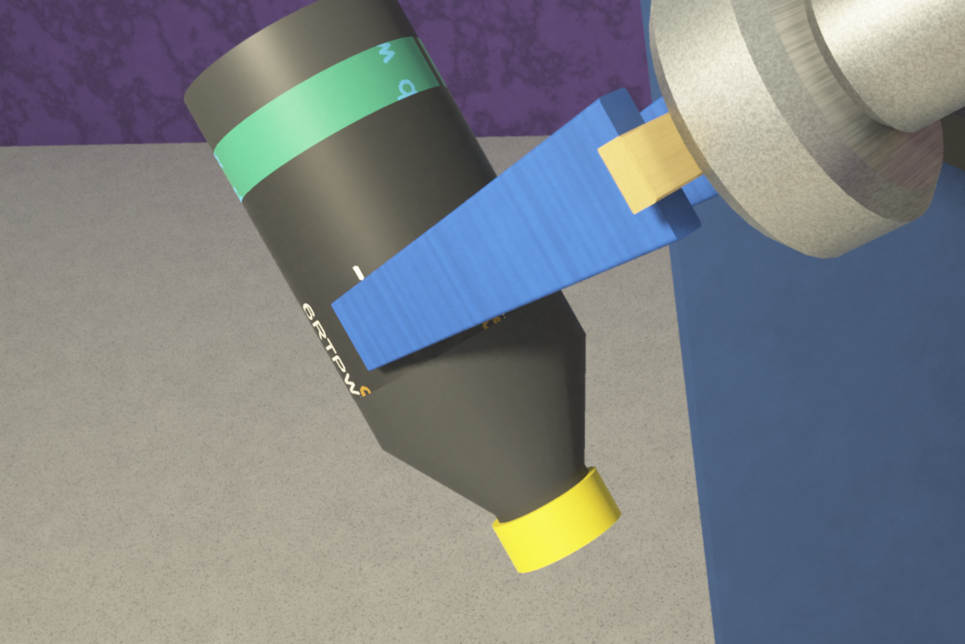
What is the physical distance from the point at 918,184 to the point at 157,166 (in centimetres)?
372.5

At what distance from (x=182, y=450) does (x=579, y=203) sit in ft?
7.287

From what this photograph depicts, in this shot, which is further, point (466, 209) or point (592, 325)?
point (592, 325)

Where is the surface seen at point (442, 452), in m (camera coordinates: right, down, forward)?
(-0.010, 0.031, 0.342)

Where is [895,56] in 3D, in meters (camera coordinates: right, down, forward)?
(0.075, -0.048, 0.261)

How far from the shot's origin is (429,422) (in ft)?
1.104

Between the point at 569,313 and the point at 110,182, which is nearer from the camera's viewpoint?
the point at 569,313

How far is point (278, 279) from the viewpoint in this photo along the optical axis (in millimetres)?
3024

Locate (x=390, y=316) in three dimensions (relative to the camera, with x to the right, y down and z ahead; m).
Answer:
(-0.021, -0.001, 0.323)

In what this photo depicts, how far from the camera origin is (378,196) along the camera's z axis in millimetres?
332

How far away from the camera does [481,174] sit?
0.346m

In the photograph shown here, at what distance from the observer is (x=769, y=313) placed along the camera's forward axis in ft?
3.942

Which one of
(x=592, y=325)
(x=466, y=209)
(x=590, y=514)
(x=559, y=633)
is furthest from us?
(x=592, y=325)

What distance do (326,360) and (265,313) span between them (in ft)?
0.946

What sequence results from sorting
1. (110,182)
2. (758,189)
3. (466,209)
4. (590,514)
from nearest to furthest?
(758,189)
(466,209)
(590,514)
(110,182)

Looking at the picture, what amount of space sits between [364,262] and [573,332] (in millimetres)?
54

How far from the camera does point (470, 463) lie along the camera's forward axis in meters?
0.343

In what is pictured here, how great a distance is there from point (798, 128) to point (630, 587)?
5.526 ft

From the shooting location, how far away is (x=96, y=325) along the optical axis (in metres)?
2.964

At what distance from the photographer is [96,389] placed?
2693 millimetres

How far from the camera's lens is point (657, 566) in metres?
1.925

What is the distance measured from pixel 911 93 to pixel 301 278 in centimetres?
14.9

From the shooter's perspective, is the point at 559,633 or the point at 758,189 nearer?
the point at 758,189
